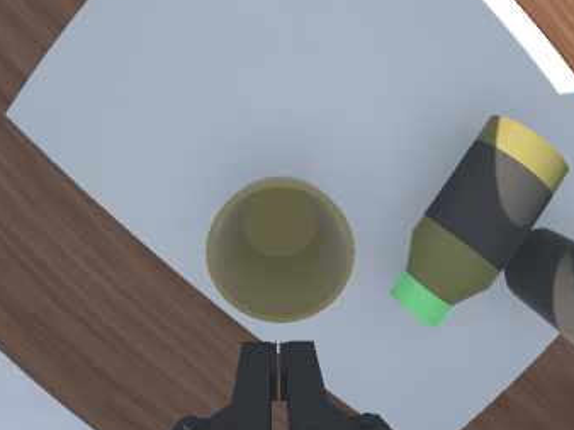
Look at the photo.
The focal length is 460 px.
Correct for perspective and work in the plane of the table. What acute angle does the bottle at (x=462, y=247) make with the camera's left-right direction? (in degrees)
~56 degrees.
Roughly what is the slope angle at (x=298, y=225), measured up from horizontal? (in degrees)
~0 degrees.
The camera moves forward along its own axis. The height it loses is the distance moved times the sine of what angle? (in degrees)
~78 degrees.
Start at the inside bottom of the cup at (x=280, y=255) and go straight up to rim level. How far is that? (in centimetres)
~5.4 cm.
